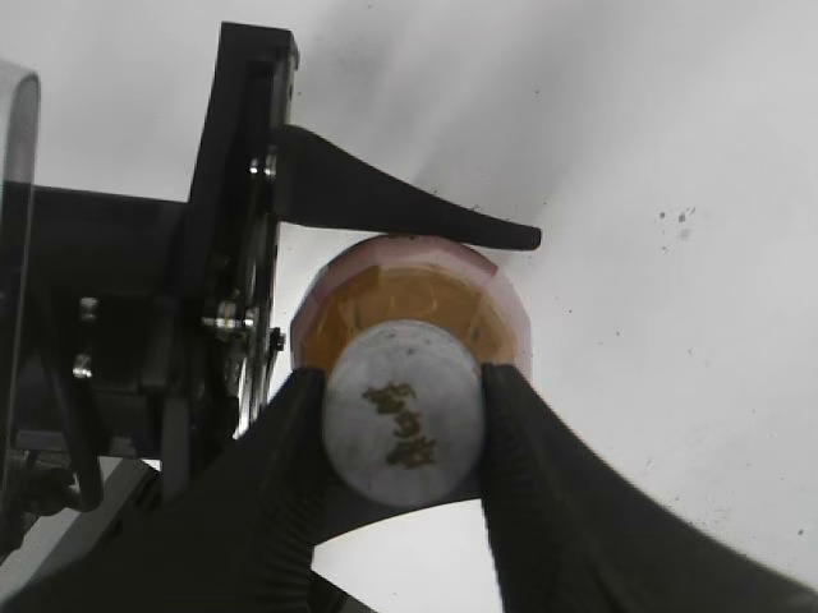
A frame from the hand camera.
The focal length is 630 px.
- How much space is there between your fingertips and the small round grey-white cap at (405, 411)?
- ~1.6 cm
